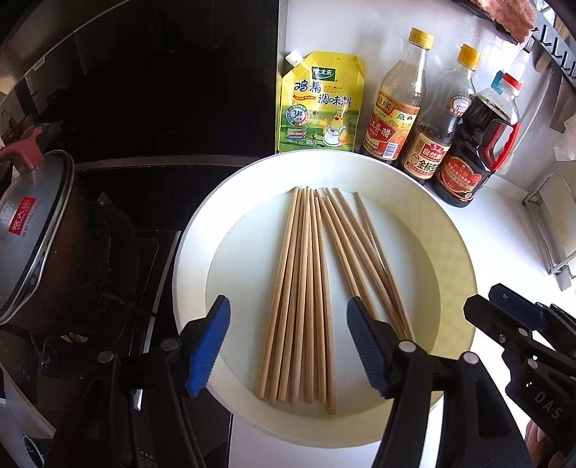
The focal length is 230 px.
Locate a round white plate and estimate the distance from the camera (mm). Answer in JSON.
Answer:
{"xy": [456, 248], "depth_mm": 210}

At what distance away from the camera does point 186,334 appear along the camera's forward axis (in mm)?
80

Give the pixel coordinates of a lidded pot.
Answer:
(27, 233)

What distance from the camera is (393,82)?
0.781 ft

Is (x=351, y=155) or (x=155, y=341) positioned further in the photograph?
(x=351, y=155)

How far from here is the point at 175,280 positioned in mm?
163

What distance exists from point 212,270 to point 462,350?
26.1 cm

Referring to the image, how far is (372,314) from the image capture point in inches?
8.42

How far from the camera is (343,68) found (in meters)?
0.276

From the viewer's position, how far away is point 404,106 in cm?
24.7

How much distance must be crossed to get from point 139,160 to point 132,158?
0.021 metres

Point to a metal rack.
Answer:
(562,229)

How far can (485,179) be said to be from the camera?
0.891 ft

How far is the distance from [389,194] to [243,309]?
21.8 centimetres

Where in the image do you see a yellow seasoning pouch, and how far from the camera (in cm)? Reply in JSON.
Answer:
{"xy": [321, 104], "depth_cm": 31.6}

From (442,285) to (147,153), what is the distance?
0.494 meters

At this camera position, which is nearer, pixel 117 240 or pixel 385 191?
pixel 117 240

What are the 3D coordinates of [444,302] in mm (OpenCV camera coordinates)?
(181, 78, 215)

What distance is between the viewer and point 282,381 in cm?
17.3

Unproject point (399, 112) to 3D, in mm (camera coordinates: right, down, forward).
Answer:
(149, -165, 255)

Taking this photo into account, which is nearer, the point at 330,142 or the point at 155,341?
the point at 155,341
